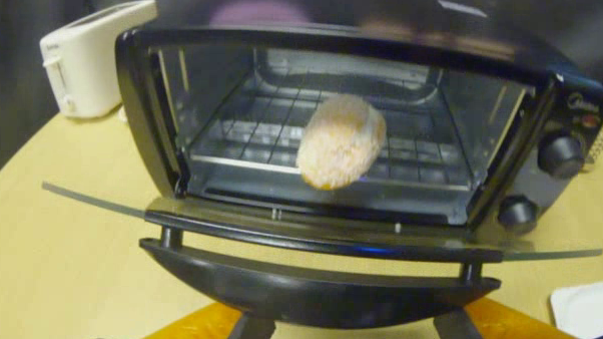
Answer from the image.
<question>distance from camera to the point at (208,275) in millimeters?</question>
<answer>about 99 mm</answer>
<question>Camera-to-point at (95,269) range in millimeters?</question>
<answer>about 253 mm</answer>
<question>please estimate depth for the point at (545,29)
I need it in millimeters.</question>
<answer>about 493 mm</answer>
